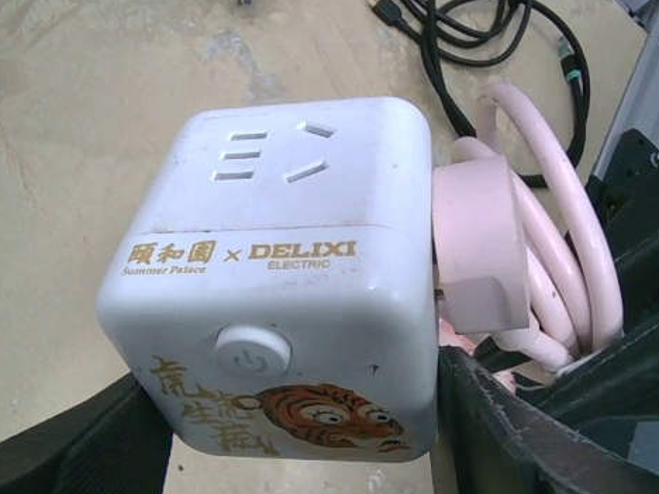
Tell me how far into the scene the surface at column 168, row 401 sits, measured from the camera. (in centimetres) 11.4
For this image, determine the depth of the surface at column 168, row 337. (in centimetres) 9.9
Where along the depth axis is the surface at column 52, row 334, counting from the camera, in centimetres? 30.0
